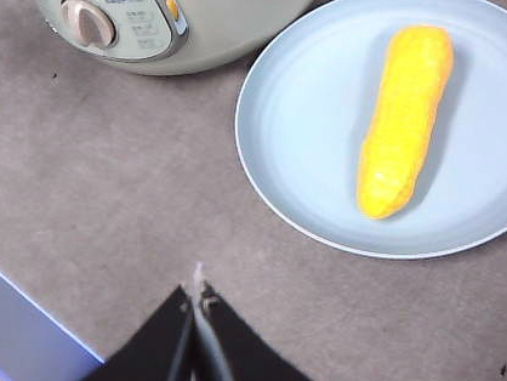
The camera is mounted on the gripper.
Depth reading at the plate? Measure in millimetres. A rough figure will do.
370 millimeters
Compute the real length of the corn. Measure in millimetres. A rough figure will do.
127 millimeters
Along the viewing direction, how far away is the corn? Measure in millimetres. A rough figure will do.
325 millimeters
